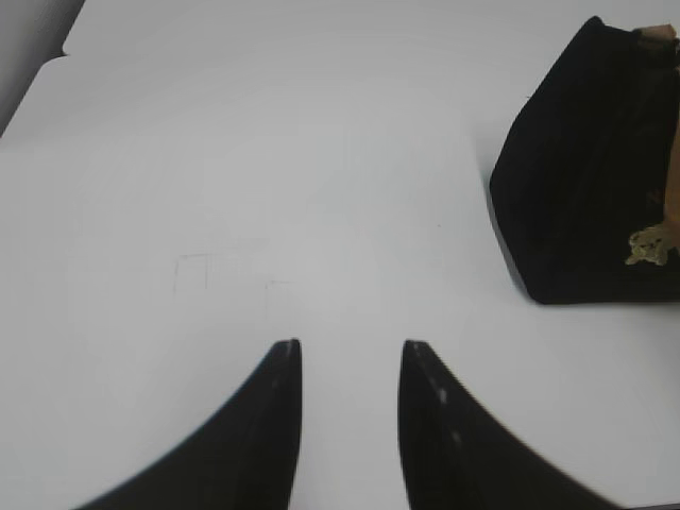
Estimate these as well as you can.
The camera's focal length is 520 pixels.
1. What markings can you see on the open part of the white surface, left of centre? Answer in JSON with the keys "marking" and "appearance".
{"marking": "thin lines, some meeting at corners", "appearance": "faint and grey"}
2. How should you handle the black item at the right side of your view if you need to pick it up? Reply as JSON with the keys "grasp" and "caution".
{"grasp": "move right until more of it is in view, then pinch an exposed edge between the two fingers", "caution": "part of it is out of frame, so check its full shape and whether it holds anything before lifting"}
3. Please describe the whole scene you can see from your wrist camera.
I am looking down at a mostly empty, smooth white surface, with my two dark gripper fingers reaching in from the bottom edge. At the right side there is a black, angular item with some brown and tan parts, and it is cut off by the edge of the frame. The rest of the surface is clear apart from some faint thin lines.
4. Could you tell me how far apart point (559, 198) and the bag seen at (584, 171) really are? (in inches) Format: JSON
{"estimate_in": 0.9}
